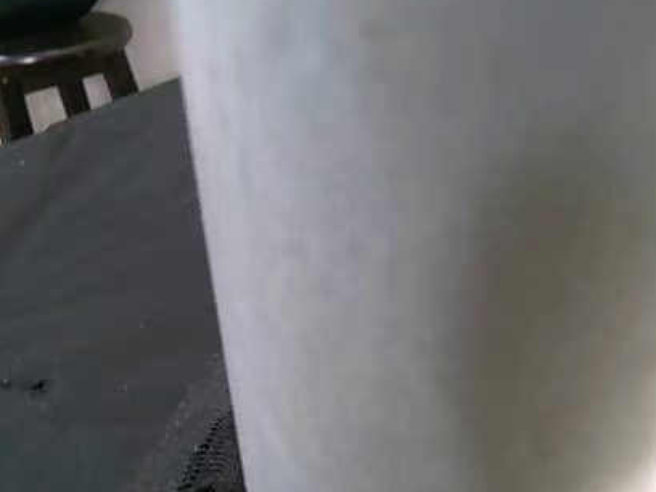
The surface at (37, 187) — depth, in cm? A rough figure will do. 41 centimeters
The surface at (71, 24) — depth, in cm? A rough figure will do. 83 centimeters
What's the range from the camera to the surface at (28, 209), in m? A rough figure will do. 0.39 meters
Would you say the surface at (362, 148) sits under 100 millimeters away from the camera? yes
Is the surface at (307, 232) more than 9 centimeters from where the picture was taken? no
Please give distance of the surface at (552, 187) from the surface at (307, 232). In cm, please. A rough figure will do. 2 centimeters
